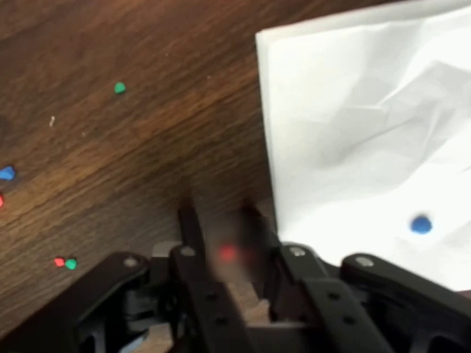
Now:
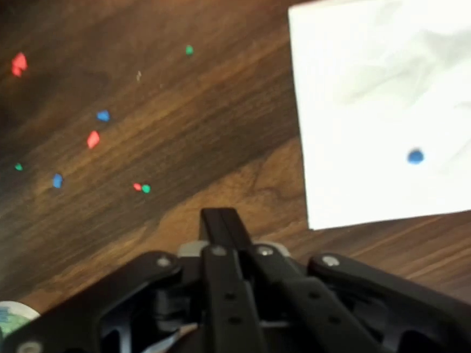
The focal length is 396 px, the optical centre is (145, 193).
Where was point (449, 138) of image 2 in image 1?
[463, 204]
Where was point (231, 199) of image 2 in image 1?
hidden
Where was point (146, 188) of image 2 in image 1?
[70, 263]
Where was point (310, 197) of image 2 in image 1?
hidden
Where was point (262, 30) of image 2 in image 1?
[220, 60]
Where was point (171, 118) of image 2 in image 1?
[100, 176]
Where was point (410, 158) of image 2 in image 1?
[414, 227]
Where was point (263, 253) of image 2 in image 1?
on the gripper
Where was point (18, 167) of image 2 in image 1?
out of view
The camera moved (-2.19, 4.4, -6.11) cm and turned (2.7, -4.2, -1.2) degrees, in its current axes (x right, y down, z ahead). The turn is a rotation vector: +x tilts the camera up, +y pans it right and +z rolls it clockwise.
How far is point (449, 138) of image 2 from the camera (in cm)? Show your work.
Match in image 1: (463, 204)
Lens distortion: small
Without the rotation = (463, 204) rotated by (-2.7, 4.2, 1.2) degrees = (514, 232)
Shift in y = 232 - 138 = 94 px
Pixels from centre = 232 - 193 = 39 px
Depth = (focal length · move down - pixels from centre · move ahead) / shift = (396 · 4.4 - 39 · (-6.11)) / 94 = (1742.4 - (-238.29)) / 94 = 1980.69 / 94 = 21.1 cm
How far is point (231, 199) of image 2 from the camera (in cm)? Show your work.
Match in image 1: hidden, so can't triangulate
Estimated depth ≈ 24.1 cm
